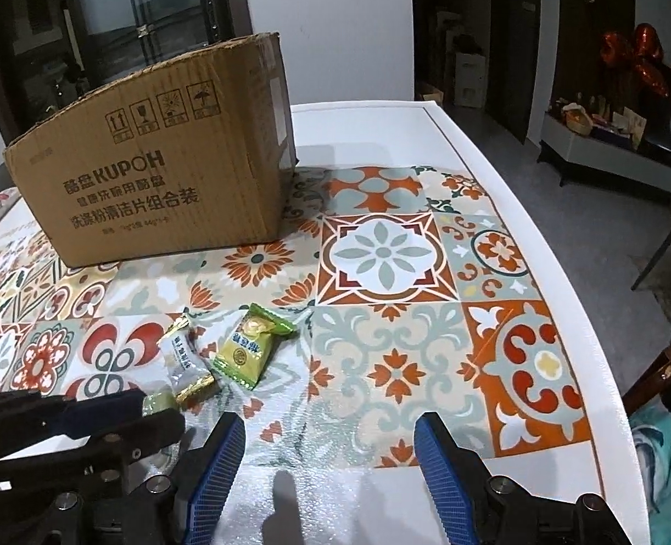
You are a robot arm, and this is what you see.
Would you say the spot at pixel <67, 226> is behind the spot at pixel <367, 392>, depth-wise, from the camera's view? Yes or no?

Yes.

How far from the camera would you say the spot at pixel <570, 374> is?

156 millimetres.

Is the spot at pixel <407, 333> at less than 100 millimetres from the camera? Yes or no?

No.

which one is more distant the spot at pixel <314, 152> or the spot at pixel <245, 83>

The spot at pixel <314, 152>.

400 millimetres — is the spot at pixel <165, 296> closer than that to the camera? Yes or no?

Yes.

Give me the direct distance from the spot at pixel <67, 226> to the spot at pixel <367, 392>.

288 millimetres.

